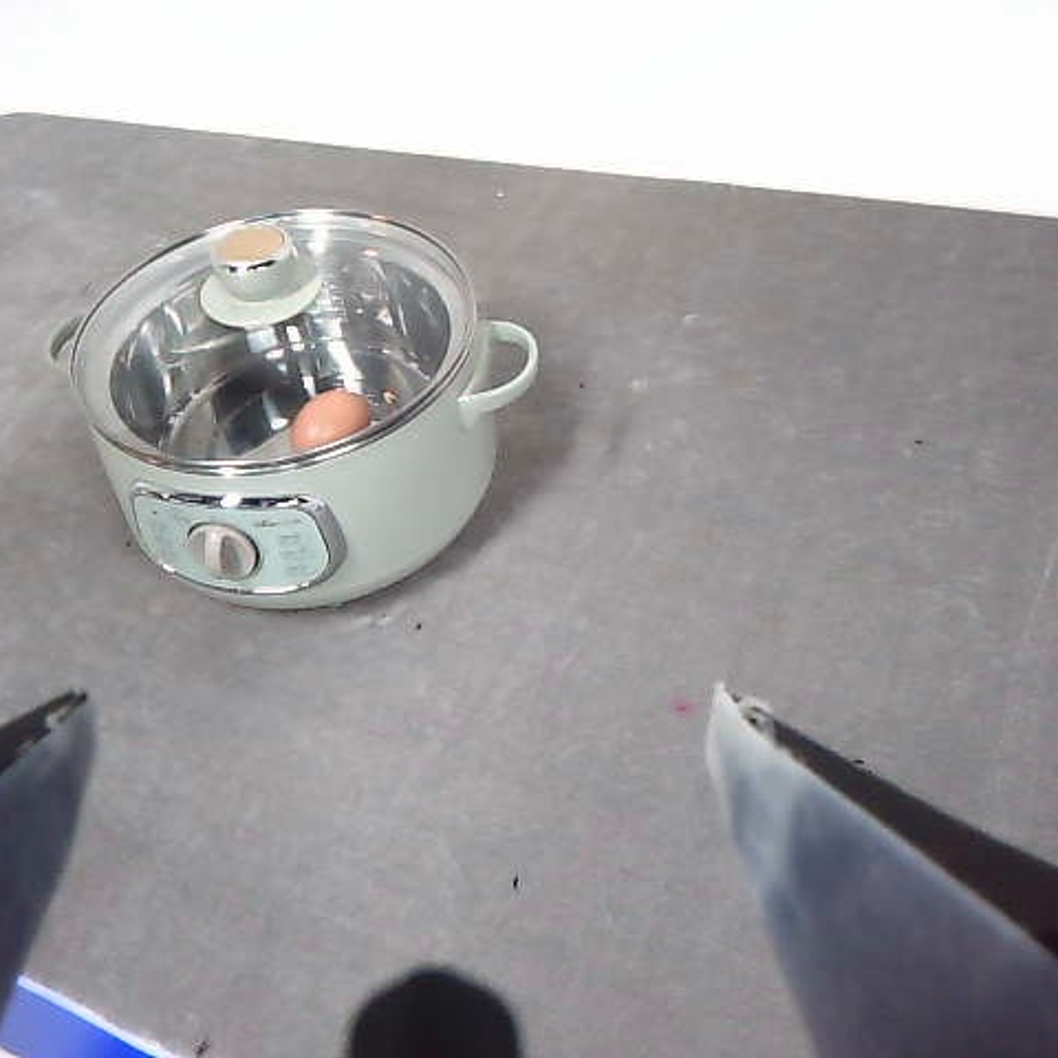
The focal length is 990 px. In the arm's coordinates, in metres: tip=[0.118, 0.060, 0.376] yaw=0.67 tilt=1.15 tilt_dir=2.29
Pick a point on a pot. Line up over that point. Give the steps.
Pot: pixel (285, 477)
Spot straight below the gripper: below the image
Offset right in the image ~ -0.091 m
Offset up in the image ~ 0.294 m
Image right, in the arm's axes = (cos(yaw), sin(yaw)) = (cos(0.67), sin(0.67)) = (0.784, 0.621)
Image up, in the arm's axes = (-sin(yaw), cos(yaw)) = (-0.621, 0.784)
Move = offset right * image right + offset up * image up = -0.091 * (0.784, 0.621) + 0.294 * (-0.621, 0.784) = (-0.254, 0.174) m
Goal = tip + move = (0.118, 0.060) + (-0.254, 0.174) = (-0.136, 0.234) m
Length of the move = sqrt((-0.254)**2 + 0.174**2) = 0.308 m
Lined up to begin with (within 0.02 m)? 0.308 >= 0.02, so no
